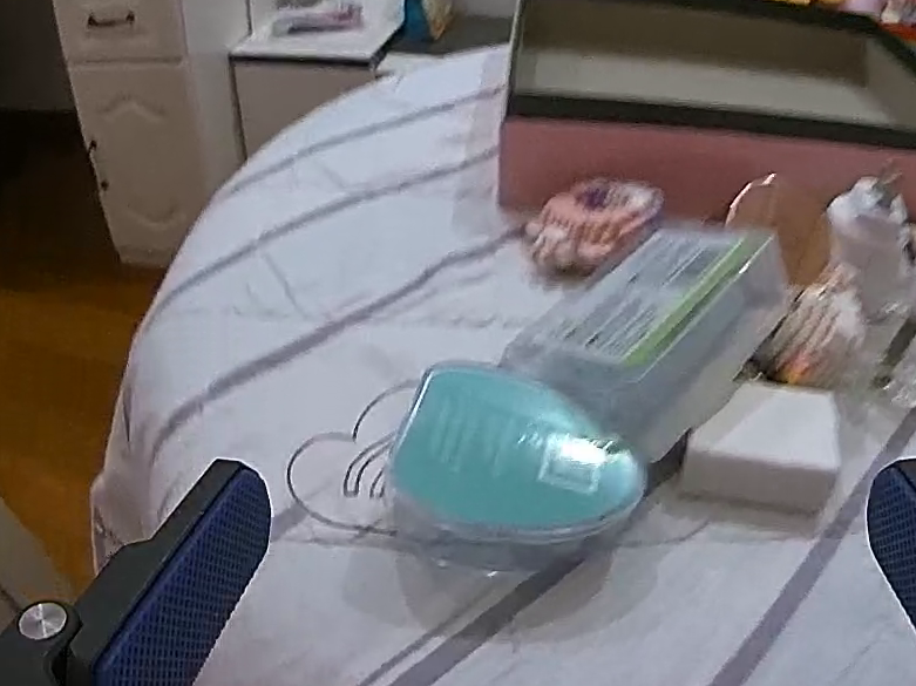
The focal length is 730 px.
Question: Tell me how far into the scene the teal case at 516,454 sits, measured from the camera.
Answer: 18.9 centimetres

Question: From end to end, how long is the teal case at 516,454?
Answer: 7.0 centimetres

